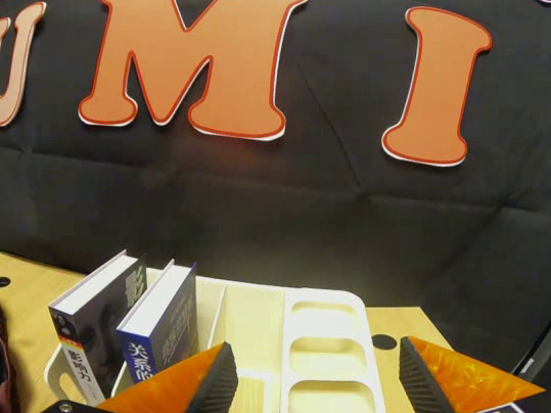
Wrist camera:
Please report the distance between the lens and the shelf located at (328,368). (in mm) Approximately 289 millimetres.
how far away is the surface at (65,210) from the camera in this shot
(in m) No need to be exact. 0.57 metres or so.
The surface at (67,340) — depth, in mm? About 237 millimetres from the camera.
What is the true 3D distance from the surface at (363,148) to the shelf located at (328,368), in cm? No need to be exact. It comes to 37 centimetres.
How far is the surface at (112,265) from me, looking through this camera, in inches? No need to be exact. About 13 inches.
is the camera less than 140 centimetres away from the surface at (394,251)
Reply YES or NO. YES
